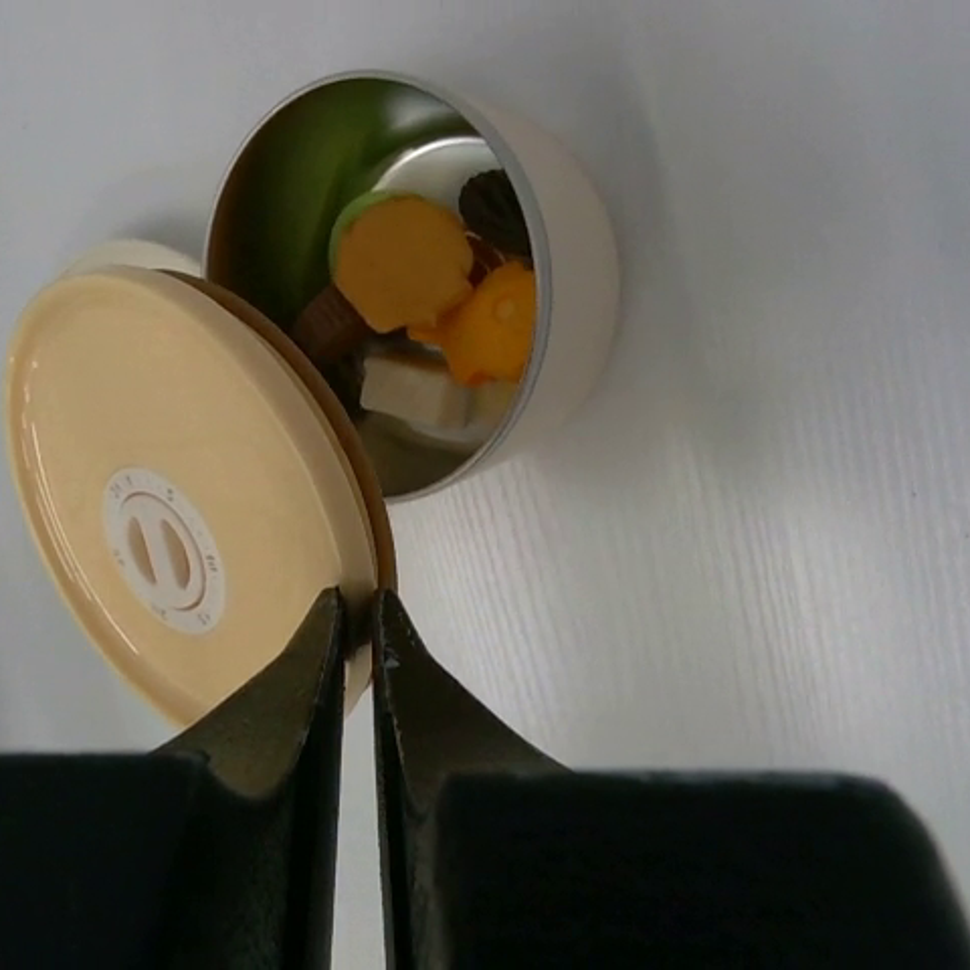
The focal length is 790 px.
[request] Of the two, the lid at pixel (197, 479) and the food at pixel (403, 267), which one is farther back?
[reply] food
